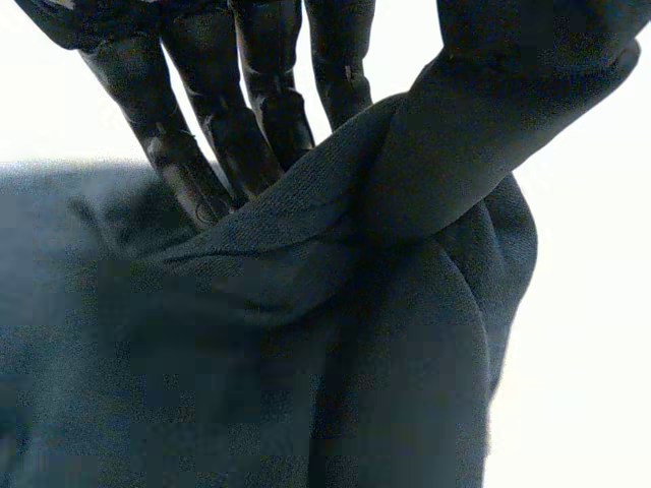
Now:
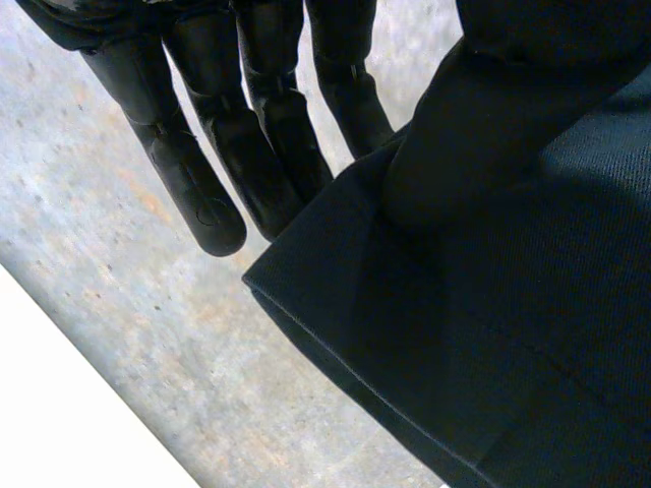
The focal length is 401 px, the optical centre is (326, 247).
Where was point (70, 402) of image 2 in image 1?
out of view
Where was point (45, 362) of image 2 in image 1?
out of view
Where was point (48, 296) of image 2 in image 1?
out of view
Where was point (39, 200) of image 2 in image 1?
out of view
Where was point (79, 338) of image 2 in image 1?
out of view
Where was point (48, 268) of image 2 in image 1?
out of view
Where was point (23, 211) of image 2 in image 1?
out of view
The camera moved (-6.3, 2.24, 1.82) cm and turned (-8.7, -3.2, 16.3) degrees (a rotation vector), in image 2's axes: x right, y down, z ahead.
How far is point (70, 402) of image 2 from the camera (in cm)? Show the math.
In image 1: out of view, so can't triangulate
Depth ≈ 50.1 cm
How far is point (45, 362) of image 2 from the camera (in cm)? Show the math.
In image 1: out of view, so can't triangulate
Depth ≈ 51.5 cm
